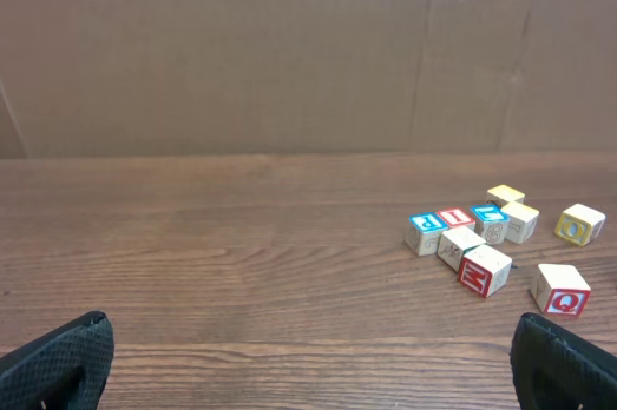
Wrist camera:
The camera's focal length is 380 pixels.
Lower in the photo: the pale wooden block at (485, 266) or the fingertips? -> the fingertips
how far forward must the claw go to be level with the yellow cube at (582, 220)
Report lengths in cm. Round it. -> 27 centimetres
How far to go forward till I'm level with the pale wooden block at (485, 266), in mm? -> 200 millimetres
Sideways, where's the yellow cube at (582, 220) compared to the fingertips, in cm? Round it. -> 28 centimetres to the right
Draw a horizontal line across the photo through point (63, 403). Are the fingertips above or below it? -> above
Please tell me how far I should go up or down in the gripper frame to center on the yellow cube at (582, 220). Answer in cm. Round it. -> 12 centimetres down
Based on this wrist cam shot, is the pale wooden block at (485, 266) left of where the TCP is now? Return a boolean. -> false
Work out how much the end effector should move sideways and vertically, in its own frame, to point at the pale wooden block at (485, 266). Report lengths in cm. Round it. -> 15 centimetres to the right, 13 centimetres down
